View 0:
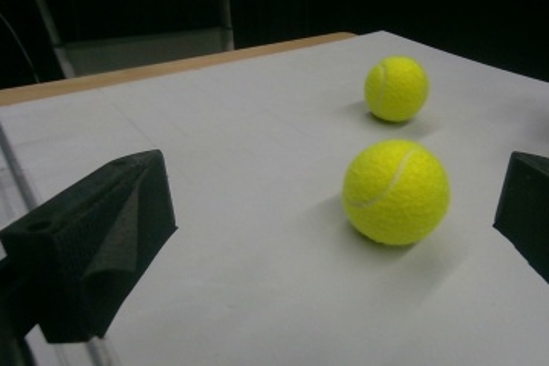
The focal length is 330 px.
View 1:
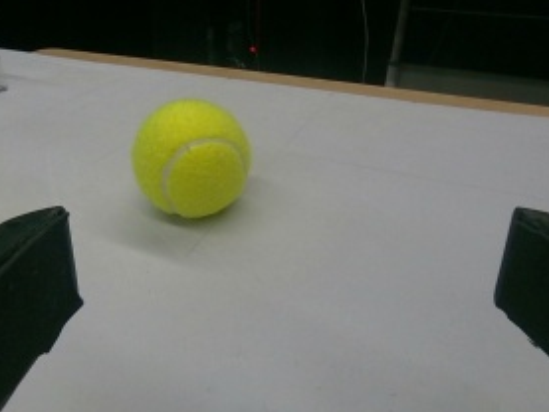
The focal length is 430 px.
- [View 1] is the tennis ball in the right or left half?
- Left
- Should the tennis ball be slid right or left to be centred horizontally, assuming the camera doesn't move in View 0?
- Left
